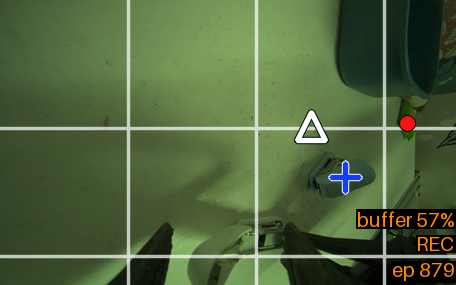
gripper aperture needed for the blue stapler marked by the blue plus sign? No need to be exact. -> About 4 centimeters.
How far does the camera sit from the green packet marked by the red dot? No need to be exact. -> I'd say 35 centimeters.
